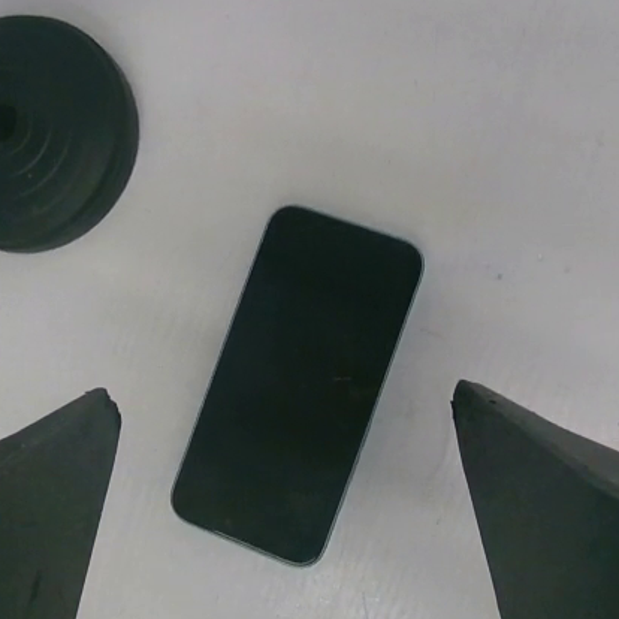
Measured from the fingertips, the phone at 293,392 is 10.4 cm away.
